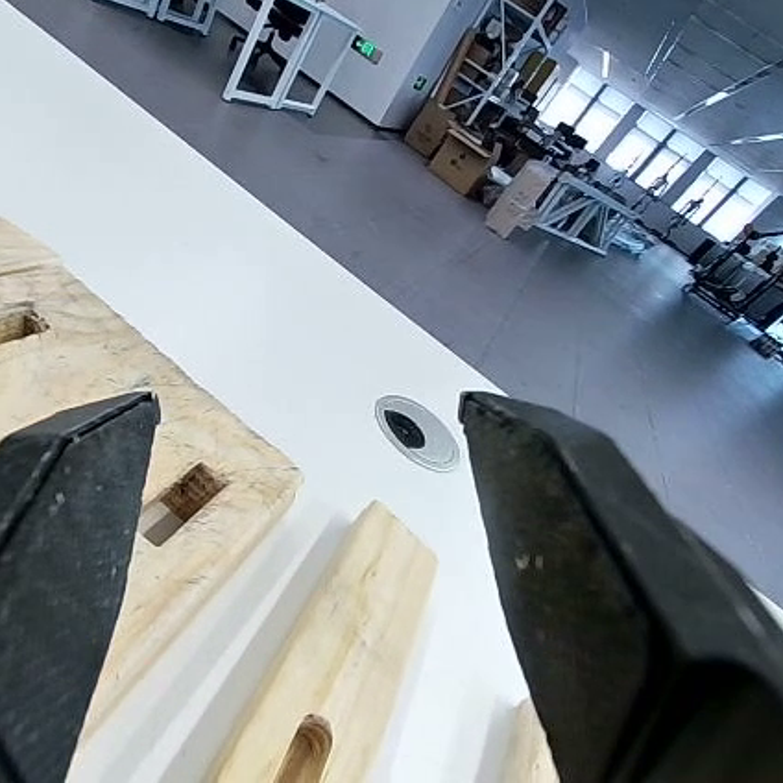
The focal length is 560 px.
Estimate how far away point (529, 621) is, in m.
0.07
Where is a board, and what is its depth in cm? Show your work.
Pixel: (314, 726)
Opposite edges: (289, 637), (394, 695)
Span in pixels = √((394 - 289)² + (695 - 637)²) = 120 px
True span ≈ 3.6 cm
Distance = focal length · true span / span in pixels = 560 · 3.6 / 120 = 16.8 cm
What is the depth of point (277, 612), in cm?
19.6
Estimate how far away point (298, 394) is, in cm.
30.0
